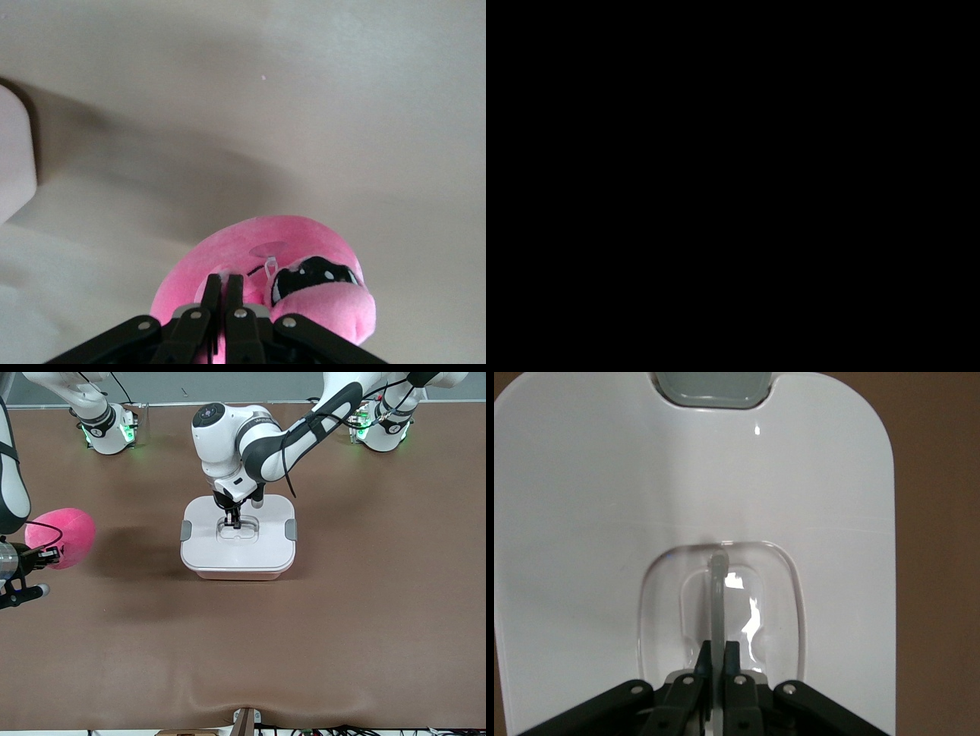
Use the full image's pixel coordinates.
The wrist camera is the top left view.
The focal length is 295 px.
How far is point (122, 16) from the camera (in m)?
0.356
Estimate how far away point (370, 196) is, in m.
0.428
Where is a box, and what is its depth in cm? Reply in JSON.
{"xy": [15, 152], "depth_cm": 38.7}
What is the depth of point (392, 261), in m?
0.475
